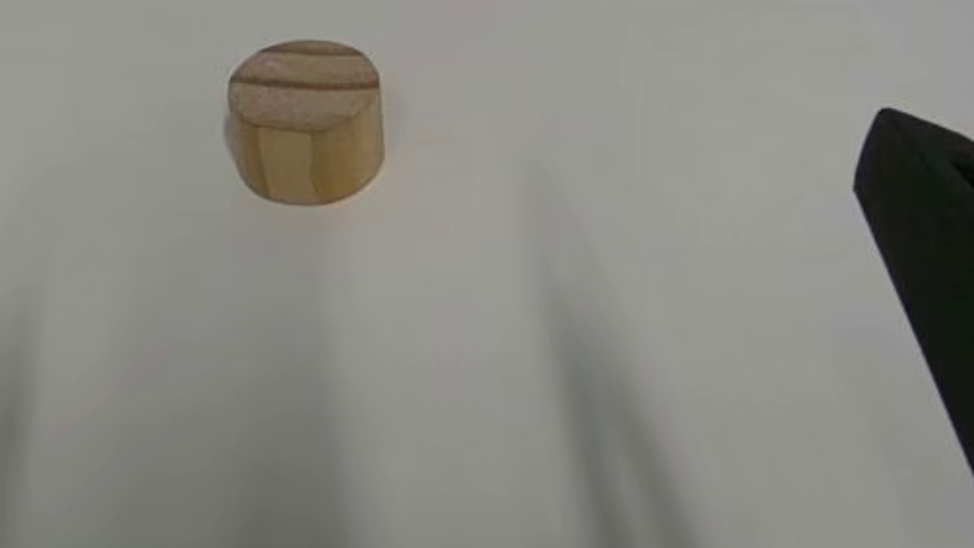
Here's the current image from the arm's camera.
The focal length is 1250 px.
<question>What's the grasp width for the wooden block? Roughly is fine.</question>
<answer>3 cm</answer>
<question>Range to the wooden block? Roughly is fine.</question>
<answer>26 cm</answer>
